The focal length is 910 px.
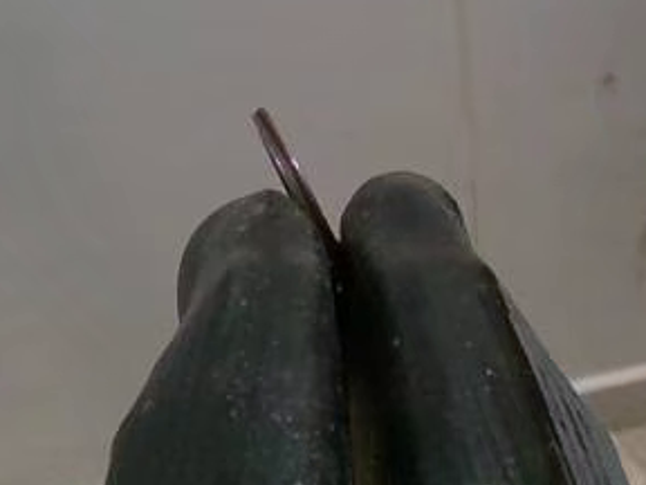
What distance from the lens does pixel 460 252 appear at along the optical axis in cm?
8.0

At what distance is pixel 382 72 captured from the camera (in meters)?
0.794

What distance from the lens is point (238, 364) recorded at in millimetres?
65

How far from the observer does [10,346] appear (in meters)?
0.873

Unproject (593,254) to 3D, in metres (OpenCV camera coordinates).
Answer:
(0.273, 0.009, 0.952)

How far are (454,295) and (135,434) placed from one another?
0.026 meters

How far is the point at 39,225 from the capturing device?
80.4 centimetres

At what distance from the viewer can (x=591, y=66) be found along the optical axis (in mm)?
833

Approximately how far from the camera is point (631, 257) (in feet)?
3.163

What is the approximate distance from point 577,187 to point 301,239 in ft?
2.807

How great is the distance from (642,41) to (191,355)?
0.842 meters

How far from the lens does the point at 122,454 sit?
0.063m

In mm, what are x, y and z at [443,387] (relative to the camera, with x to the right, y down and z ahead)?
(8, 10, 64)

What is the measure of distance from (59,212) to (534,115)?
0.442 meters

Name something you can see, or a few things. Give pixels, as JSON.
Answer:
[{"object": "thin key ring", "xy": [277, 156]}]
